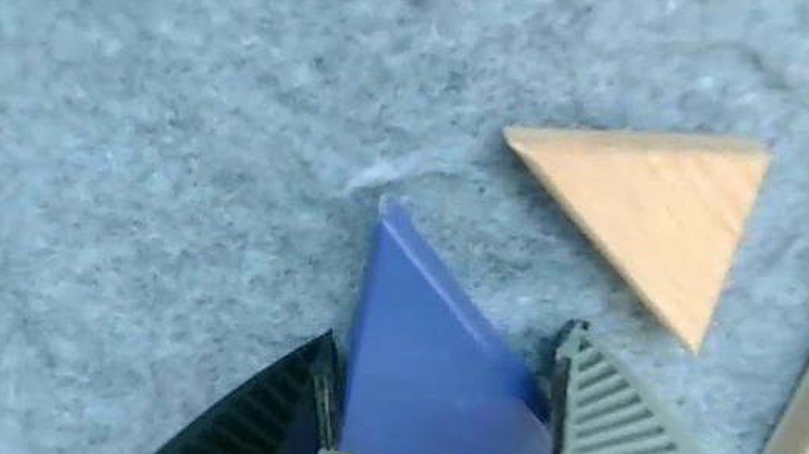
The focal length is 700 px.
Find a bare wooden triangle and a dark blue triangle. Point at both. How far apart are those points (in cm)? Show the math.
Bare wooden triangle: at (647, 213), depth ≈ 9.7 cm
Dark blue triangle: at (430, 383), depth ≈ 11.4 cm
Gap in the image plane ≈ 3.9 cm
Depth gap = 11.4 - 9.7 = 1.7 cm
Total distance = sqrt(gap in the image plane^2 + depth gap^2) = sqrt(3.9^2 + 1.7^2) = 4.3 cm
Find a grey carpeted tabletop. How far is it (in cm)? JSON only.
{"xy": [113, 113], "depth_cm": 9.9}
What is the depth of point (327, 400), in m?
0.117
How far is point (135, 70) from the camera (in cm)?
9.6
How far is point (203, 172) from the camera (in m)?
0.103
